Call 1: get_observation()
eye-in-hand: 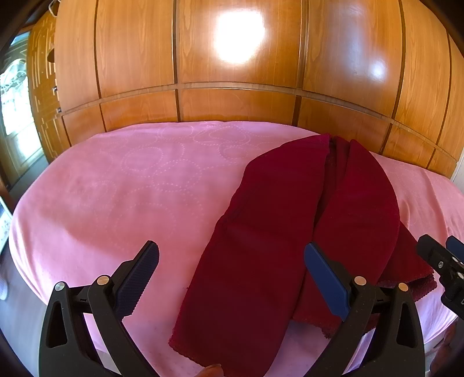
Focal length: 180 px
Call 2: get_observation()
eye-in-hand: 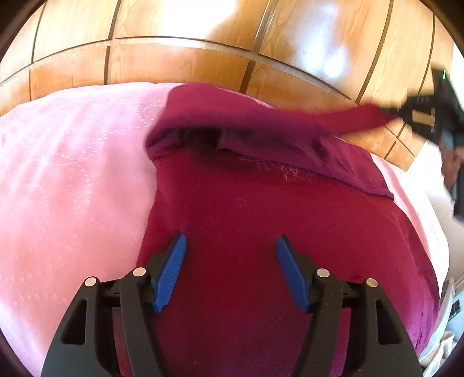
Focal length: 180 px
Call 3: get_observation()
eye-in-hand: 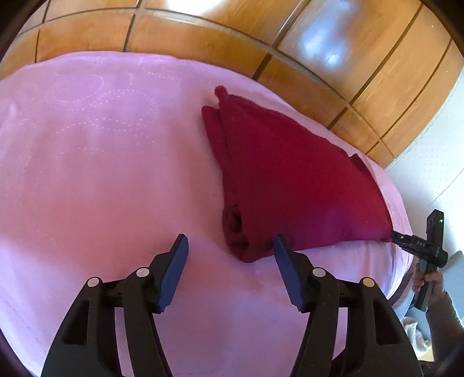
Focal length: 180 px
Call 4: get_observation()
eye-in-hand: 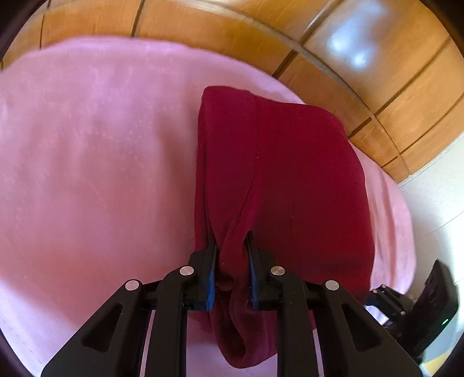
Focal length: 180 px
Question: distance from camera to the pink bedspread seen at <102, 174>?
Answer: 131 mm.

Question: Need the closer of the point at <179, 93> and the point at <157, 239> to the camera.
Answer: The point at <157, 239>.

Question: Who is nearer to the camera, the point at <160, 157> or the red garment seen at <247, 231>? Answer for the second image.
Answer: The red garment seen at <247, 231>.

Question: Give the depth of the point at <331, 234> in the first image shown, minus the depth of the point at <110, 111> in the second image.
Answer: -31 mm.

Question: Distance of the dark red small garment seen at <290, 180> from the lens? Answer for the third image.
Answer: 174 mm.

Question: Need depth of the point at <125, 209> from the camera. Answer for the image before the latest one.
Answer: 129 mm.

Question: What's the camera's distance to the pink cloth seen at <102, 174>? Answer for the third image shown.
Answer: 134 mm.

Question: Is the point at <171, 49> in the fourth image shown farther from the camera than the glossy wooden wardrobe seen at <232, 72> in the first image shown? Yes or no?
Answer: No.

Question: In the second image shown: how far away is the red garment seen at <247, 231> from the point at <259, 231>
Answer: 11 mm.

